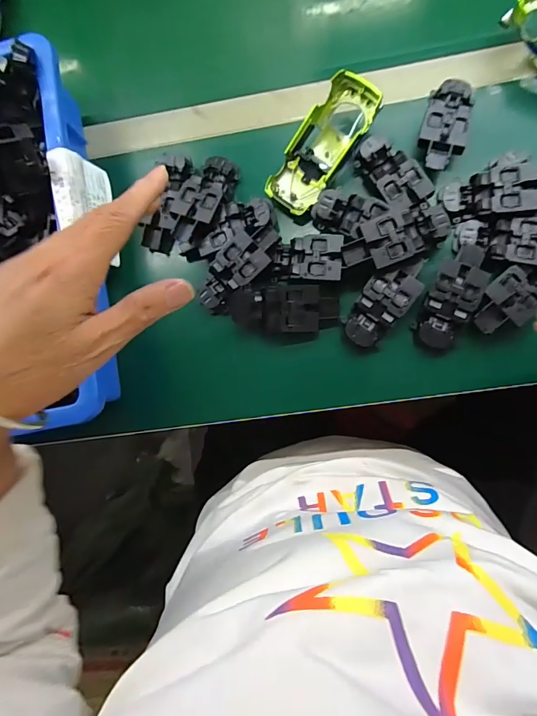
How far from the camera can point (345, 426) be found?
2.499 ft

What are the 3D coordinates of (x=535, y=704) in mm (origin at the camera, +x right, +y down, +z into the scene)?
(111, 143, 173)

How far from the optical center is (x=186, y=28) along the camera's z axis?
1.617 ft

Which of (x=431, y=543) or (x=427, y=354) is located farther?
(x=427, y=354)

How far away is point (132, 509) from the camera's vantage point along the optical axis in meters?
1.105

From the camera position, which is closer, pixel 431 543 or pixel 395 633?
pixel 395 633

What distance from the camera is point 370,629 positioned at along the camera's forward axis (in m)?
0.179

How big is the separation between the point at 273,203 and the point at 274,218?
0.017 meters

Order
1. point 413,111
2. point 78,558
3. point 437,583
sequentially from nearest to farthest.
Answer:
1. point 437,583
2. point 413,111
3. point 78,558

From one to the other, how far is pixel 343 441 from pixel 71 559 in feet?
2.914

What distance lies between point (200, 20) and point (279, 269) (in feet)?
1.248

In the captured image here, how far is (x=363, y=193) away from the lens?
39.7 centimetres

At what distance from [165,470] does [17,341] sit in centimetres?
101.0

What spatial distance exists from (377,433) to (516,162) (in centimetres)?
51.2

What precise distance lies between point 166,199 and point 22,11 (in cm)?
33.5

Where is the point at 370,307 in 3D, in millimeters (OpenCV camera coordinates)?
(95, -48, 362)

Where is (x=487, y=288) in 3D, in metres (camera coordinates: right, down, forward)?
(0.194, -0.063, 0.344)

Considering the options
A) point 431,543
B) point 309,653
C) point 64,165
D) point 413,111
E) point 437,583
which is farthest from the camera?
point 413,111

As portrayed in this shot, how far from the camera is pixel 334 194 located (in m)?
0.371

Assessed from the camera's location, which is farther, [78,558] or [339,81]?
[78,558]

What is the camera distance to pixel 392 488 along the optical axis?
328 millimetres

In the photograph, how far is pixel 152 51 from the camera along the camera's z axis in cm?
49.9

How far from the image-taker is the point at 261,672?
0.535 feet
